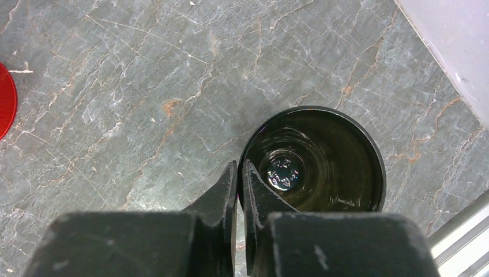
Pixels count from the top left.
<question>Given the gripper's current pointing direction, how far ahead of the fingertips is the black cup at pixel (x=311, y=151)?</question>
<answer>0.037 meters</answer>
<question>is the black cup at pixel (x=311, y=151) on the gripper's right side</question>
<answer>yep</answer>
